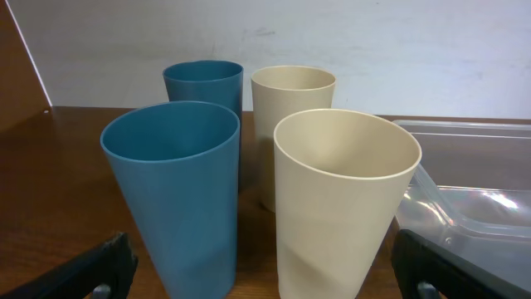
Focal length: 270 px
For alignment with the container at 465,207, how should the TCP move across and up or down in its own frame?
right by 26.7 cm, then down by 15.3 cm

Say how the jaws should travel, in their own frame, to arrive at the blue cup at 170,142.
left by 8.1 cm, then down by 2.3 cm, then forward by 13.8 cm

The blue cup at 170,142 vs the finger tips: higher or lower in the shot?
higher

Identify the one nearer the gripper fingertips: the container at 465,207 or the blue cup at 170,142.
blue cup

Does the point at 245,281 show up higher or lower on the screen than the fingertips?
lower

